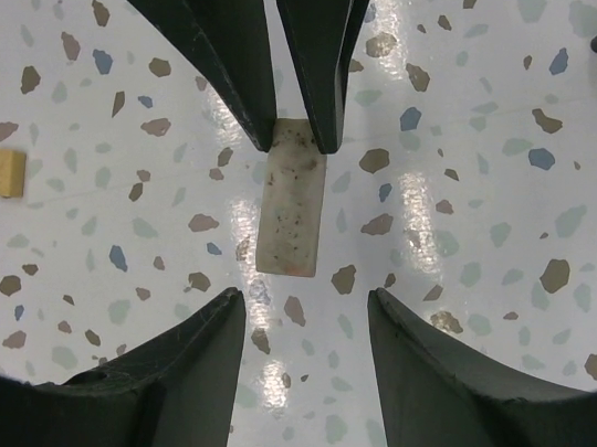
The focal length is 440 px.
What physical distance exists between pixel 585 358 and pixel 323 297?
16.4 centimetres

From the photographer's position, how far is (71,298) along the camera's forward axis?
0.31 meters

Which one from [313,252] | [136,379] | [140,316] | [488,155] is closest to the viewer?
[136,379]

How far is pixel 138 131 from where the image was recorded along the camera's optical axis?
300 millimetres

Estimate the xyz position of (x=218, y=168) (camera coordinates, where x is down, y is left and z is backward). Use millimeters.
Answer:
(-36, 53, -291)

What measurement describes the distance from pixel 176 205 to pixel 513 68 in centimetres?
22.9

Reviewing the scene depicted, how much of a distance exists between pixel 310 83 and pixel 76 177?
0.25m

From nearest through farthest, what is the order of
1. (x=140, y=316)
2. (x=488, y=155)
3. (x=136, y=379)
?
(x=136, y=379) < (x=488, y=155) < (x=140, y=316)

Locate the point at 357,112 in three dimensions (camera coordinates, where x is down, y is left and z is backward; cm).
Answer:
(-7.0, -3.7, -27.6)

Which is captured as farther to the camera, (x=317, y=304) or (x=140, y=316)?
(x=140, y=316)

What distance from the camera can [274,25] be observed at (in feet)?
0.93

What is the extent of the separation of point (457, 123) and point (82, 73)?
0.829 ft

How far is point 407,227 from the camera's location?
0.889 ft

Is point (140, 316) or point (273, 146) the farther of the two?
point (140, 316)

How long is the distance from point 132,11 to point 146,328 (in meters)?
0.22

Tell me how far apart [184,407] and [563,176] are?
0.26 meters

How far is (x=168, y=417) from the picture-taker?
71 mm

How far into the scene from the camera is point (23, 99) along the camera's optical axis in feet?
1.03

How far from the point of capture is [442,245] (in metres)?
0.27

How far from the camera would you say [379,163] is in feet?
0.90

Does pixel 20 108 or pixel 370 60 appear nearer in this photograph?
pixel 370 60

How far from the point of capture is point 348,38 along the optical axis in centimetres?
13.1

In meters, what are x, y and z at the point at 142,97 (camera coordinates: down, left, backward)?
(-0.085, 0.105, -0.299)
